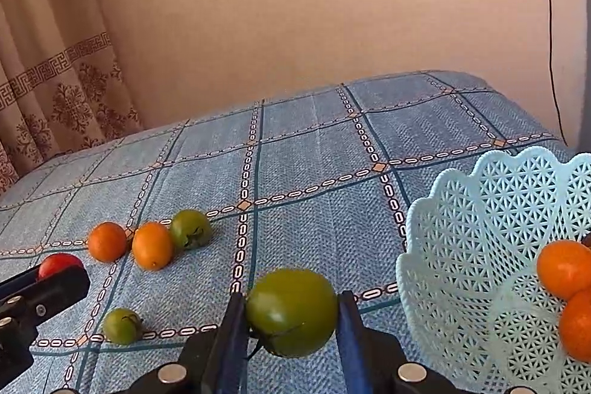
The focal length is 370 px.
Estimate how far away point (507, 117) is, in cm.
34.6
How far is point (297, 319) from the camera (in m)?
0.11
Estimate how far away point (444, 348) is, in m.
0.13
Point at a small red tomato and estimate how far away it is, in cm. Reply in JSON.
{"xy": [55, 263], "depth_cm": 16.5}
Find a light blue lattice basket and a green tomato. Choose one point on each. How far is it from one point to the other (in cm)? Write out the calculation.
Light blue lattice basket: pixel (481, 211), depth ≈ 21.0 cm
Green tomato: pixel (290, 306), depth ≈ 10.7 cm
Difference in the image plane ≈ 12.1 cm
Depth difference = 21.0 - 10.7 = 10.3 cm
Straight-line distance = √(difference in the image plane² + depth difference²) = √(12.1² + 10.3²) = 15.9 cm
